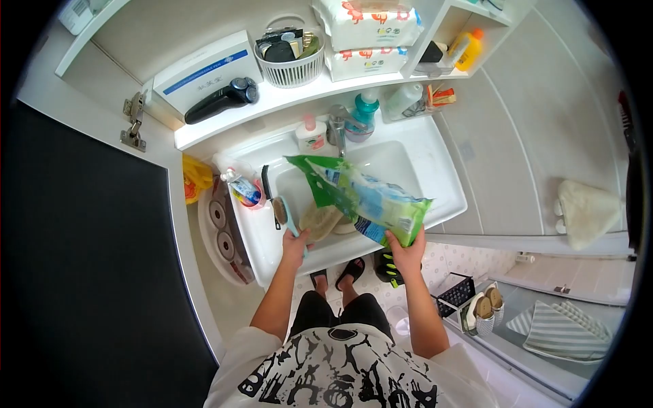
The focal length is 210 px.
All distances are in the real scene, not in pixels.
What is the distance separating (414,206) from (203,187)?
0.71 meters

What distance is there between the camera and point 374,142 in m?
0.76

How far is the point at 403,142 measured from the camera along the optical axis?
0.74 metres

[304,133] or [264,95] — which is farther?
[304,133]

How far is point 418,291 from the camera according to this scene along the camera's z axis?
0.40m

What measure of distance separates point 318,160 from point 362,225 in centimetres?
22.0

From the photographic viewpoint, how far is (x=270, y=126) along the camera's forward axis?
622mm

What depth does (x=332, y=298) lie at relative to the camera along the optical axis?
1.40 metres

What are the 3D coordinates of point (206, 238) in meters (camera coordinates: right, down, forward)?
(-0.390, 0.133, 0.628)

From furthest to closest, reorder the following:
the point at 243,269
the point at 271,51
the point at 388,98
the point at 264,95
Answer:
the point at 243,269 → the point at 388,98 → the point at 264,95 → the point at 271,51

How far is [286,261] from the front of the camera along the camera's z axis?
0.56 meters

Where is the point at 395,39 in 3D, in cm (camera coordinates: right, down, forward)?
(12.1, -26.1, 25.4)

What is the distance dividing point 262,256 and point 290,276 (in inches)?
6.27

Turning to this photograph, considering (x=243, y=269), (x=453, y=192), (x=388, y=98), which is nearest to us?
(x=388, y=98)

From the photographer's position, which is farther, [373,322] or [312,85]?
[373,322]

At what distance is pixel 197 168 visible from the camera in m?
0.66

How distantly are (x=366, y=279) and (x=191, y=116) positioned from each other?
146.0cm

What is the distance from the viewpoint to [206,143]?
608 mm

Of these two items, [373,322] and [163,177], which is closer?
[163,177]

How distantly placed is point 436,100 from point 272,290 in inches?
31.99

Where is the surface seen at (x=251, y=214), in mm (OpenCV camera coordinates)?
(-233, 51, 673)

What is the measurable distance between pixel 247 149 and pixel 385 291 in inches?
53.26

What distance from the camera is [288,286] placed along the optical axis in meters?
0.52
